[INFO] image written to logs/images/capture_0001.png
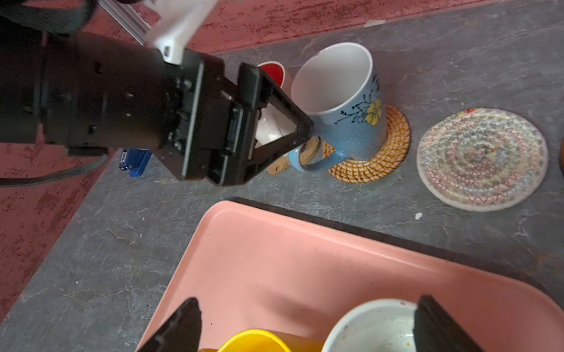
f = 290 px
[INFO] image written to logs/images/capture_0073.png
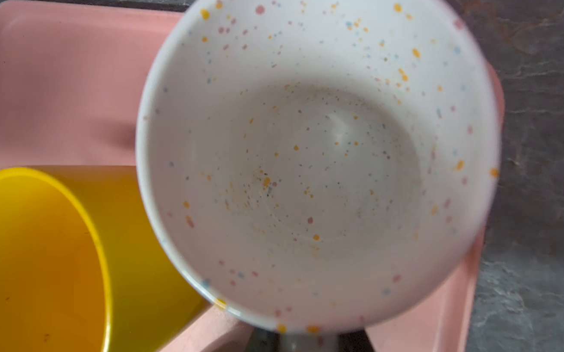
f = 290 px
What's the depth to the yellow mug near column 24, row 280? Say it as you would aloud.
Five inches
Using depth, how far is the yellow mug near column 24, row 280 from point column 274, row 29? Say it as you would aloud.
Six inches
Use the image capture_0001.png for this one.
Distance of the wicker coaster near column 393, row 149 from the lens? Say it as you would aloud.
Twelve inches
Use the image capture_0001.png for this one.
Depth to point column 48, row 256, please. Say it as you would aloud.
Twenty-four inches
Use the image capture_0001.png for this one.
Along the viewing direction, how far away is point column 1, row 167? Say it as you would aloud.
Twenty-three inches
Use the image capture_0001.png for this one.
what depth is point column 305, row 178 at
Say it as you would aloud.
Fourteen inches
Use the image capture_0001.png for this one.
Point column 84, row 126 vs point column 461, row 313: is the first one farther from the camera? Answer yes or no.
No
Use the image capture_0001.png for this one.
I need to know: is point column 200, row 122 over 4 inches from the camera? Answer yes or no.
Yes
